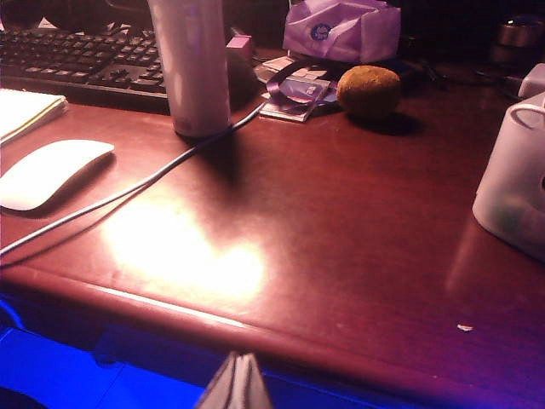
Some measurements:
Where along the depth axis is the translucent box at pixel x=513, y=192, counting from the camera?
25.9cm

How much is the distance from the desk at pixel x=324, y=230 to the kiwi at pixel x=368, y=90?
20.0cm

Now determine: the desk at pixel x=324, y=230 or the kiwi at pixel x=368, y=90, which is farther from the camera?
The kiwi

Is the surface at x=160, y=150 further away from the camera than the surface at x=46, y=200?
Yes

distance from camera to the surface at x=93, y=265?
26.6cm

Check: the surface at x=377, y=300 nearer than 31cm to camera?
Yes

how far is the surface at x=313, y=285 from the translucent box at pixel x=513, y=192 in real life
14.8cm

